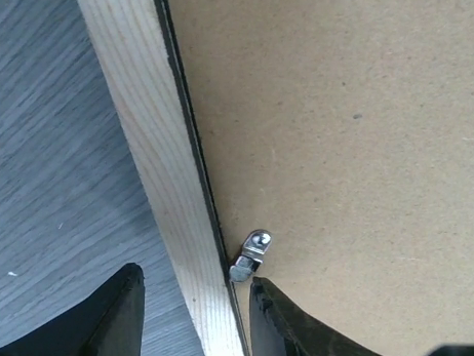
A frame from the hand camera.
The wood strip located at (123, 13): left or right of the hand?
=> Left
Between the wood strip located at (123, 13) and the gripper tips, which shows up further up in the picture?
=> The wood strip located at (123, 13)
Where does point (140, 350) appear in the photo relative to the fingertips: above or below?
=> Below
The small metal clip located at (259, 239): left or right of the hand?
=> Right
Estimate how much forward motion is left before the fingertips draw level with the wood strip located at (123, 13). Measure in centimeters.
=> Approximately 0.7 cm
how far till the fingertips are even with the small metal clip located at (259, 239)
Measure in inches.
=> Approximately 0.2 in
